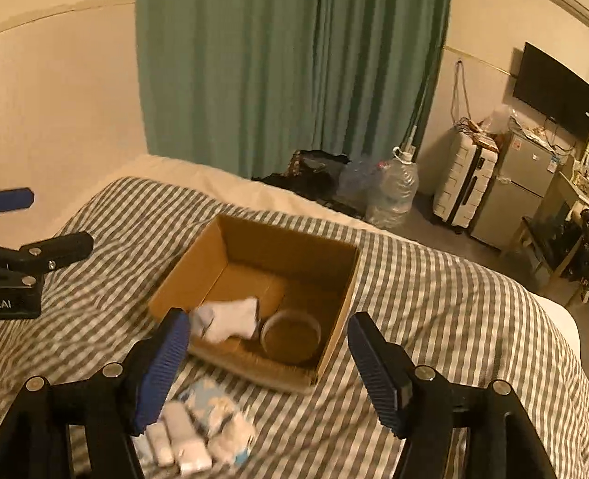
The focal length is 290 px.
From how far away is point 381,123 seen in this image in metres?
1.96

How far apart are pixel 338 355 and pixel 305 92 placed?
2003mm

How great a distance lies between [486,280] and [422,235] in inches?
55.33

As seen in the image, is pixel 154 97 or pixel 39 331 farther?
pixel 154 97

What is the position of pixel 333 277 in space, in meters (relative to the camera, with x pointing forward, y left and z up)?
(0.425, -0.059, -0.056)

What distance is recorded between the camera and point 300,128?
6.817 ft

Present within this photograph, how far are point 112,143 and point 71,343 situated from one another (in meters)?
0.65

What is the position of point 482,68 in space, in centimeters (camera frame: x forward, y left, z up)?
(136.2, -128.5, 111.8)

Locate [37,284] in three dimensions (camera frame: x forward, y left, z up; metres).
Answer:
(0.095, 0.121, -0.022)

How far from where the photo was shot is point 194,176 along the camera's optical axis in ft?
2.59

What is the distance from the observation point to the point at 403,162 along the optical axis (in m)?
1.50

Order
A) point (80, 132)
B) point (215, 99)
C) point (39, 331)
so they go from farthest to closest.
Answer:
point (215, 99), point (80, 132), point (39, 331)

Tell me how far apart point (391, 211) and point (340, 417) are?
4.849 feet

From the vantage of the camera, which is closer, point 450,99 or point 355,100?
point 450,99

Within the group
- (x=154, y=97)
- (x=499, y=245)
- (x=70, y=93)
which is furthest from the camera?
(x=499, y=245)

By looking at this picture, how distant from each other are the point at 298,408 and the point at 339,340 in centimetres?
11.1

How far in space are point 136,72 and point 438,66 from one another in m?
1.82

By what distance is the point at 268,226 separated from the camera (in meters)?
0.41

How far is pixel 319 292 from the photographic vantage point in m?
0.45

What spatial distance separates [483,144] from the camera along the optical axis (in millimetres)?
1347

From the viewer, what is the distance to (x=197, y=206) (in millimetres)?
585

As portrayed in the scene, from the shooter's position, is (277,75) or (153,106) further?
(277,75)

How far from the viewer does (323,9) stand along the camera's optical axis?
1561 millimetres
